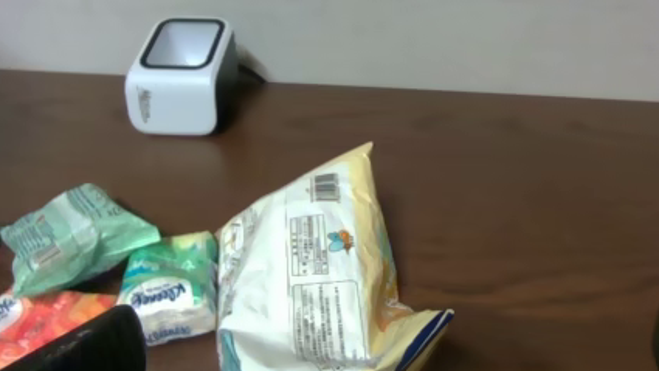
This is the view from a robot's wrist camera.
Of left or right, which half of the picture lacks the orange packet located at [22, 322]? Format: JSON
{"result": "right"}

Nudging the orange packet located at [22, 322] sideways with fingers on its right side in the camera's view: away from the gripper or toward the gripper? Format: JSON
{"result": "away from the gripper"}

